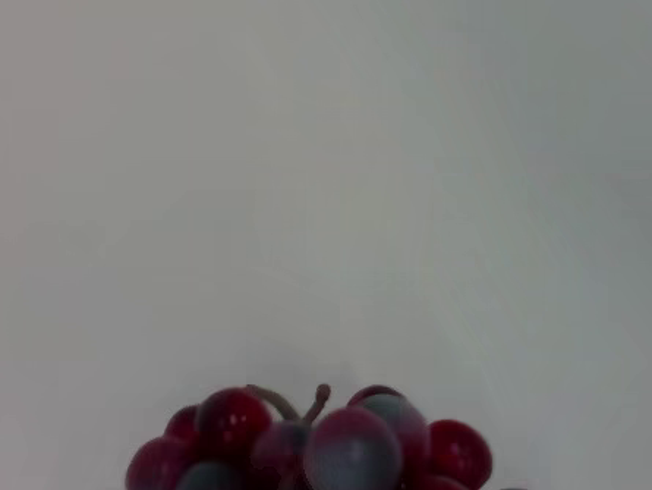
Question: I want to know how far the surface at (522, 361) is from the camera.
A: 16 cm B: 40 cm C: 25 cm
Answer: C

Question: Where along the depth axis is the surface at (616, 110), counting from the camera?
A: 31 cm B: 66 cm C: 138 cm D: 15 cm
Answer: A

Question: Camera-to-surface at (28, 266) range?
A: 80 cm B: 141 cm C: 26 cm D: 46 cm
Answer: C

